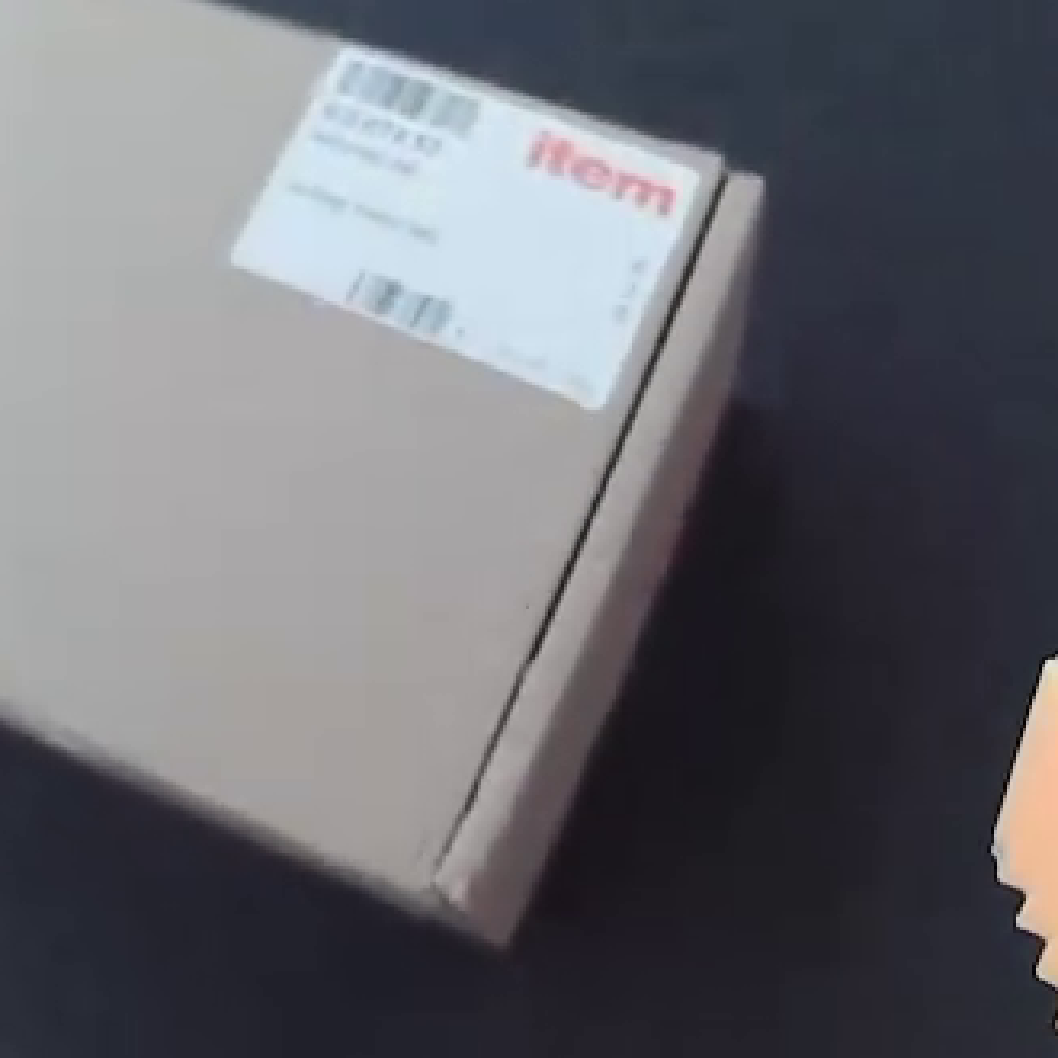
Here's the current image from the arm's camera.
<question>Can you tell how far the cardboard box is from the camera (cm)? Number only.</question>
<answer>28.7</answer>
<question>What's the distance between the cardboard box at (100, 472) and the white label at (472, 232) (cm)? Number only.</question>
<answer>7.2</answer>
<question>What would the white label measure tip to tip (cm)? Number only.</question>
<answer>6.8</answer>
